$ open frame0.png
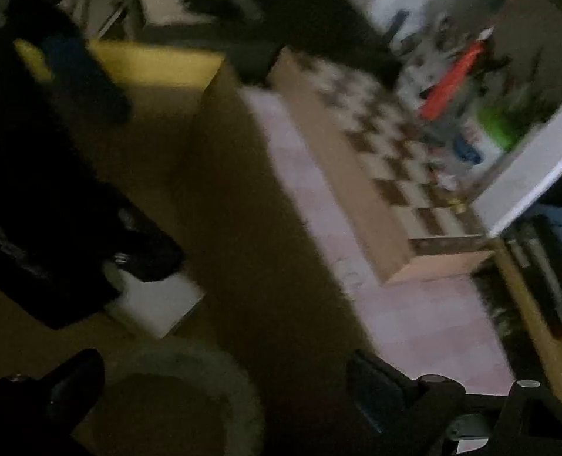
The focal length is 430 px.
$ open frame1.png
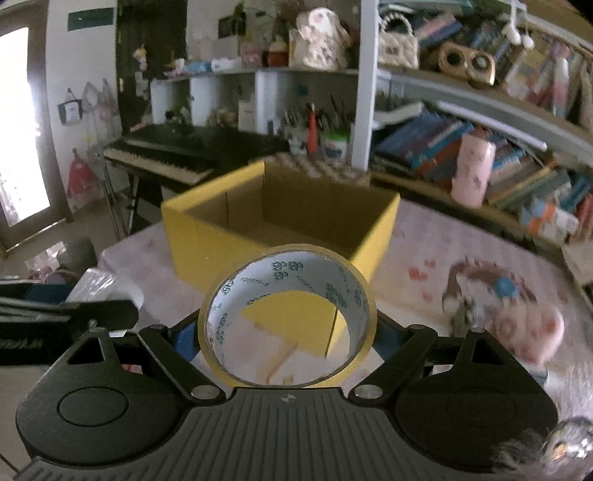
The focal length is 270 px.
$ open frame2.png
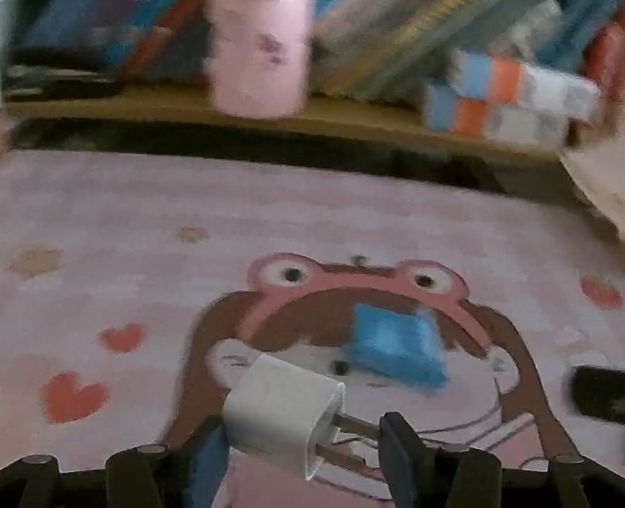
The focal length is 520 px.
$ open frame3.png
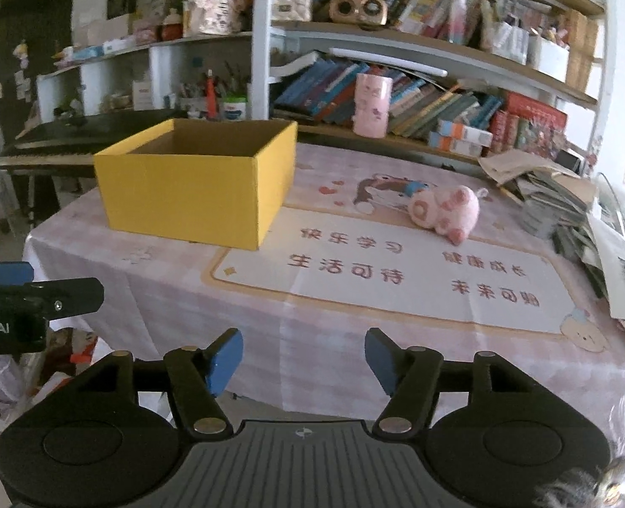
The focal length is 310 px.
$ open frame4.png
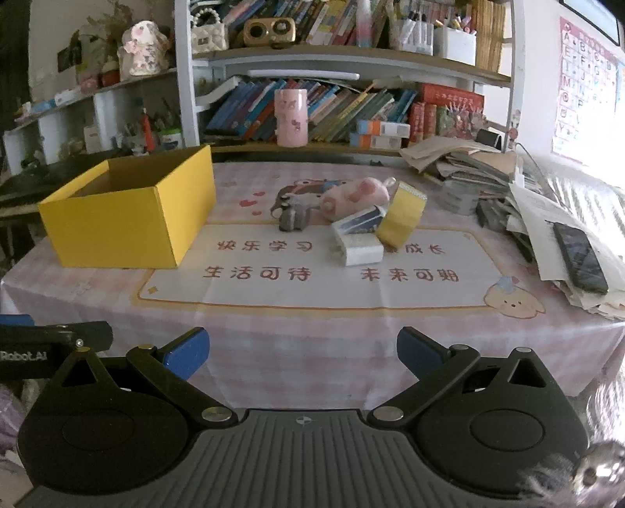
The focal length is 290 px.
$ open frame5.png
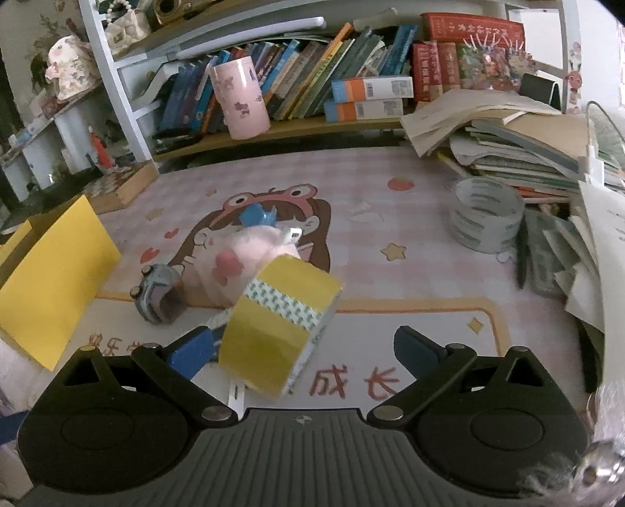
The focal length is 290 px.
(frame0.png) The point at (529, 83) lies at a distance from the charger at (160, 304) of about 24.6 inches.
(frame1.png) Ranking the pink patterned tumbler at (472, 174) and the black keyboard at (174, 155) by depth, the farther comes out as the black keyboard.
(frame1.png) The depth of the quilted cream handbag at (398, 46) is 19.2 inches.
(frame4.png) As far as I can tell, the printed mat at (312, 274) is 14.1 inches from the camera.
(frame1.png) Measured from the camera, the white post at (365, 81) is 22.2 inches away.
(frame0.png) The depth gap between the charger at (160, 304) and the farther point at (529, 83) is 13.6 inches.
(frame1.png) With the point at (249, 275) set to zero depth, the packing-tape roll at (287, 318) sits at 5.4 inches.
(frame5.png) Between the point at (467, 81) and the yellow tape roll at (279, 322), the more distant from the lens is the point at (467, 81).
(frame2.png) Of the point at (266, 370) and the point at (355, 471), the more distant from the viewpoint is the point at (355, 471).
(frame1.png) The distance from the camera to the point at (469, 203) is 21.5 inches.
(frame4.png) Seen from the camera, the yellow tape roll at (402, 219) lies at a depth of 14.1 inches.
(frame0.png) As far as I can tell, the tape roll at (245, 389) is 8.0 inches from the camera.
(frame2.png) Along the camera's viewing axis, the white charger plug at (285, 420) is 5.3 inches out.
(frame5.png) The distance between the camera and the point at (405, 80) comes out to 16.4 inches.
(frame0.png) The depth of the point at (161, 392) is 8.4 inches.
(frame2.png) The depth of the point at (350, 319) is 11.9 inches.
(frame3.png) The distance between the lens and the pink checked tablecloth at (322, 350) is 12.1 inches.
